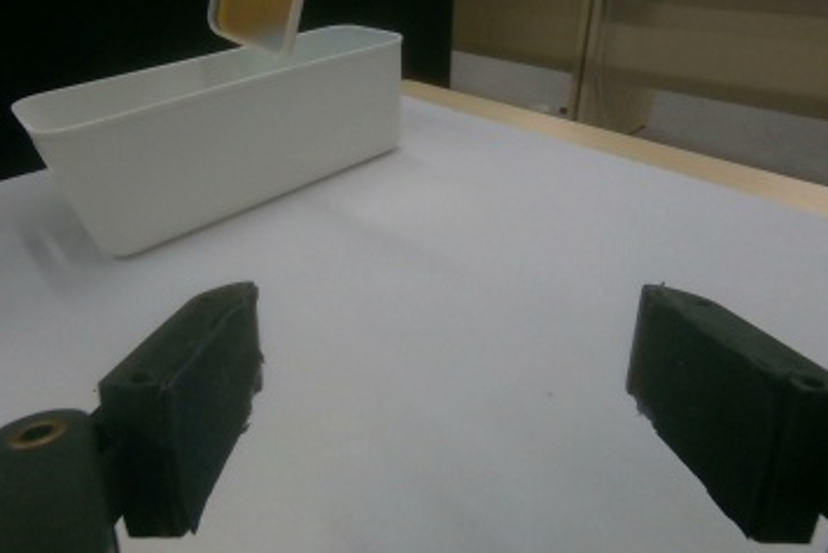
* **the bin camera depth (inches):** 13.1
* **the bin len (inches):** 9.9
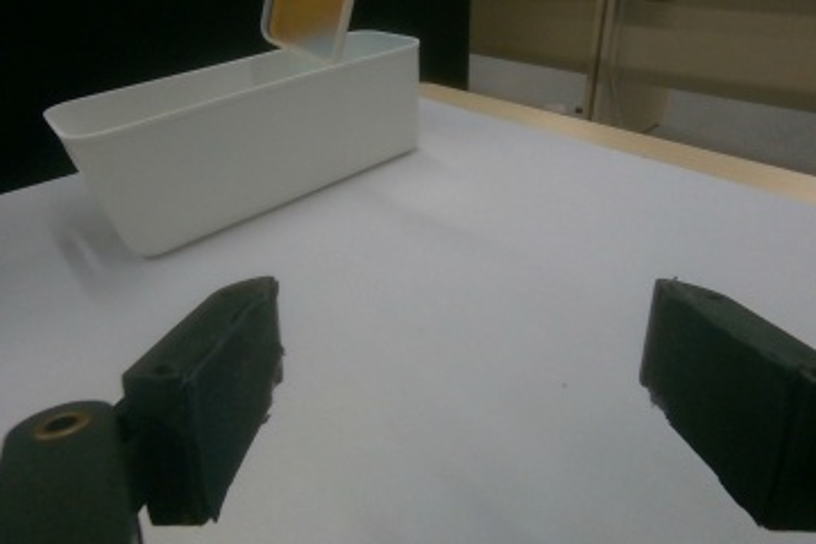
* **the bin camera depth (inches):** 13.2
